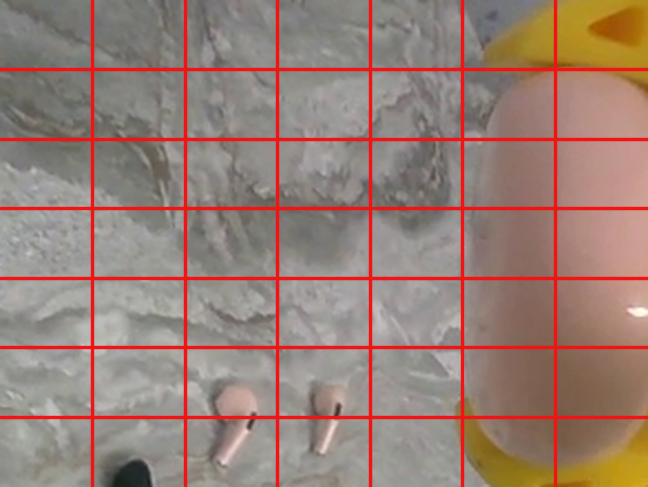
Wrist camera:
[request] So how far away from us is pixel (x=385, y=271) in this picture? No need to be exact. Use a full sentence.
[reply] The estimated depth of pixel (x=385, y=271) from the camera is 490 millimeters.
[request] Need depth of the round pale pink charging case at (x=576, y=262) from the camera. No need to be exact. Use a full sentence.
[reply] The distance between the lens and the round pale pink charging case at (x=576, y=262) is 93 millimeters.
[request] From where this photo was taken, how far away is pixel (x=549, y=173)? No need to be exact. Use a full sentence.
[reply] Pixel (x=549, y=173) lies at roughly 97 millimeters from the camera.
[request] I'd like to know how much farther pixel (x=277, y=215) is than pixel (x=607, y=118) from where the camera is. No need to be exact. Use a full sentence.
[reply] Pixel (x=277, y=215) is farther from the camera than pixel (x=607, y=118) by 337 millimeters.
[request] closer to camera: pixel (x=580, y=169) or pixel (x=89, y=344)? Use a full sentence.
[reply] Comparing pixel (x=580, y=169) and pixel (x=89, y=344), the smaller distance from the camera belongs to pixel (x=580, y=169).
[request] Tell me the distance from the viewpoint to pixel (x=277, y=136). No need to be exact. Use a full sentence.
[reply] Measured from the camera, pixel (x=277, y=136) is 456 millimeters away.
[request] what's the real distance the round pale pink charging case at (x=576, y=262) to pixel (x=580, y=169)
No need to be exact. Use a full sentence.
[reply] The estimated distance from pixel (x=580, y=169) to the round pale pink charging case at (x=576, y=262) is 11 millimeters.
